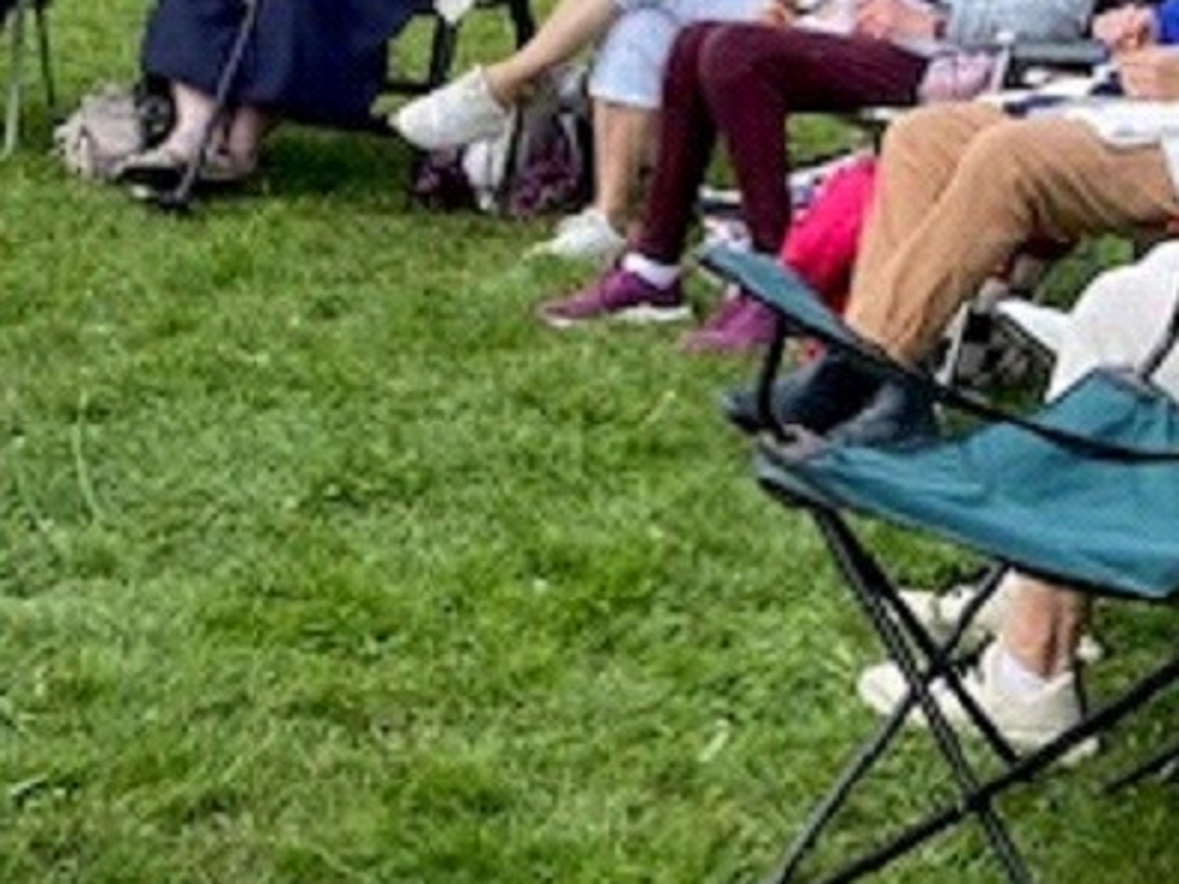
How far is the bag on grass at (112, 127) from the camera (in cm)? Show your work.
Endpoints: (74, 177), (160, 92)
True span ≈ 26.5 cm
Span in the image = √((160 - 74)² + (177 - 92)²) = 121 px
Focal length ≈ 2530 px
Distance from the camera = focal length × true span / span in the image = 2530 × 26.5 / 121 = 554.1 cm
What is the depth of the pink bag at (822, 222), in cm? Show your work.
Endpoints: (868, 153), (827, 303)
True span ≈ 27.5 cm
Span in the image = √((868 - 827)² + (303 - 153)²) = 156 px
Distance from the camera = focal length × true span / span in the image = 2530 × 27.5 / 156 = 446.0 cm
